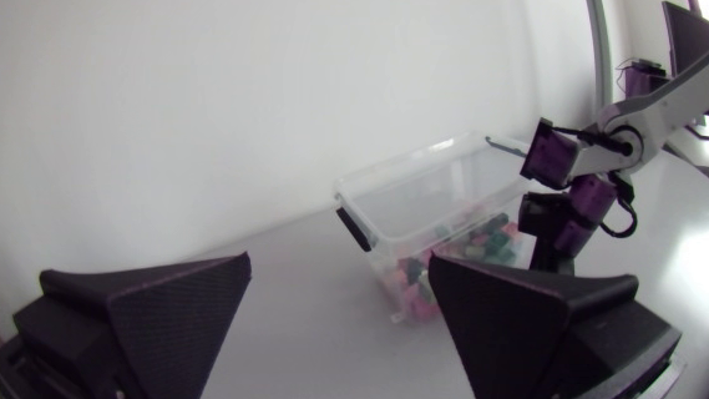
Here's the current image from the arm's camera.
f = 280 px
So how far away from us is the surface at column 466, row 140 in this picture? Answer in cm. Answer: 45.7 centimeters
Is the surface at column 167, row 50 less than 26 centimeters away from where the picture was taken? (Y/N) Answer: N
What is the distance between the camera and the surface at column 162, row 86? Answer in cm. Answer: 47.1 centimeters
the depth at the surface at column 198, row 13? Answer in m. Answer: 0.435 meters
